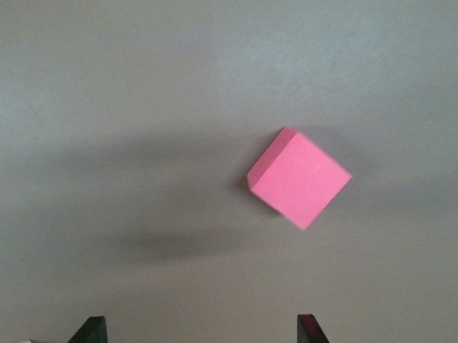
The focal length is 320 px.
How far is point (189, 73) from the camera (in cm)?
29.2
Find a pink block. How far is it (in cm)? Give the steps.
Pixel: (295, 177)
Endpoints: (272, 206), (320, 148)
Size in pixels = √((320 − 272)² + (206 − 148)²) = 75 px
Real size ≈ 5.9 cm
Distance from the camera = focal length × real size ÷ size in pixels = 320 × 5.9 ÷ 75 = 25.2 cm
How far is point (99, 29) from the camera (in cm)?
28.3
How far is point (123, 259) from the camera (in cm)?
35.0
